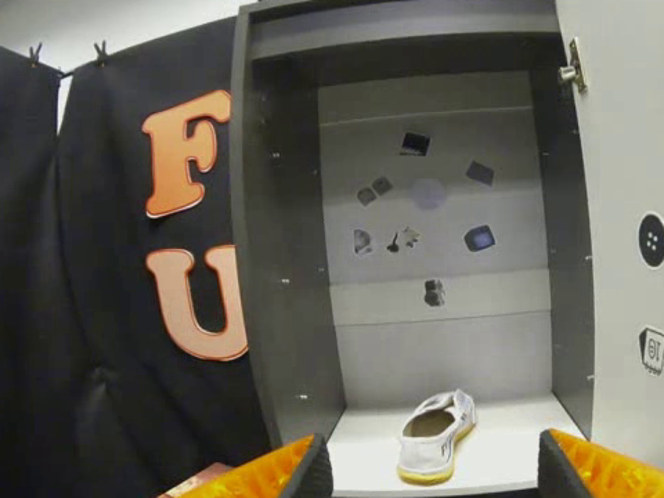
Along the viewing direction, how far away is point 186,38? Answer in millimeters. Looks like 1040 mm.
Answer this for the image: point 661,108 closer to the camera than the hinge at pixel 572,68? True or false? true
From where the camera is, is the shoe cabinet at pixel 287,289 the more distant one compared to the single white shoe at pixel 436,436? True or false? true
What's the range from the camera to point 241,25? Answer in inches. Maybe 18 in.
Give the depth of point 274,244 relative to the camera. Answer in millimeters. Point 274,244 sits about 523 mm away.
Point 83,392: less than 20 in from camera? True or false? false
